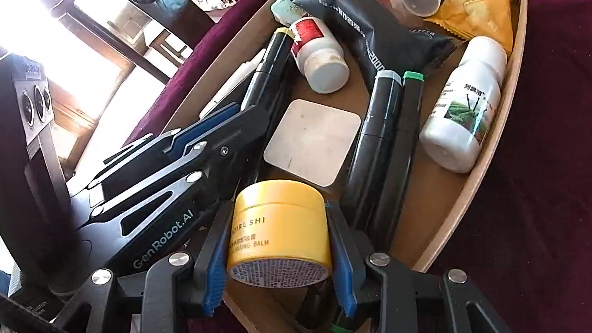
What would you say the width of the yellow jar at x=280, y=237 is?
3.6 cm
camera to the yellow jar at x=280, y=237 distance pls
8.7 cm
